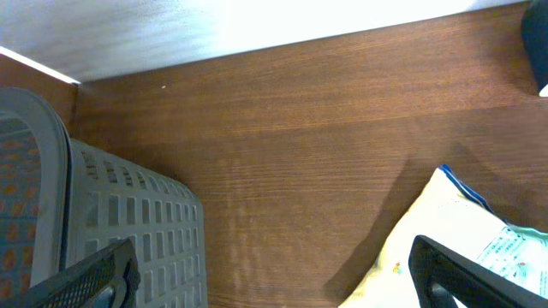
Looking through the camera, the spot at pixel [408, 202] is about 37.7 centimetres away.
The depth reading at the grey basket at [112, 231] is 24.9 centimetres.
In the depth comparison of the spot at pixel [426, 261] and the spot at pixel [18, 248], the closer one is the spot at pixel [426, 261].
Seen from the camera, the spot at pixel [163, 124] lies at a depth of 50.7 centimetres.
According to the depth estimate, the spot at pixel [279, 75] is 46.5 centimetres from the camera.
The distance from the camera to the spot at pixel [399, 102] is 40.7 centimetres.
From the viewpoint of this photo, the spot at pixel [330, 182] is 40.9 centimetres away.
